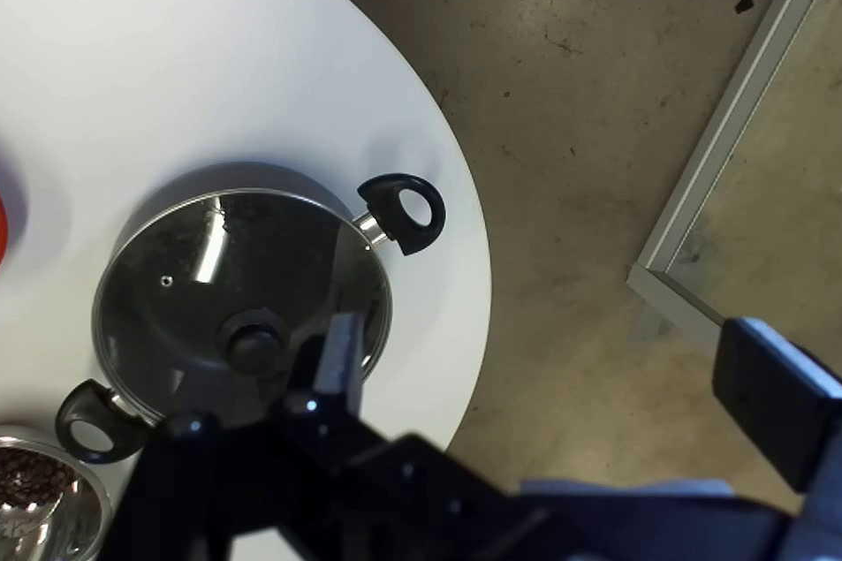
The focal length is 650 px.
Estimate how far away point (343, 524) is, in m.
0.101
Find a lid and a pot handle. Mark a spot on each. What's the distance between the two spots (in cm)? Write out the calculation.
Lid: pixel (227, 283), depth ≈ 52.3 cm
Pot handle: pixel (381, 190), depth ≈ 53.4 cm
Gap in the image plane ≈ 14.5 cm
Depth gap = 53.4 − 52.3 = 1.1 cm
Distance = √(gap in the image plane² + depth gap²) = √(14.5² + 1.1²) = 14.5 cm
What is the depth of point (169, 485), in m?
0.096
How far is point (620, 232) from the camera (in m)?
1.746
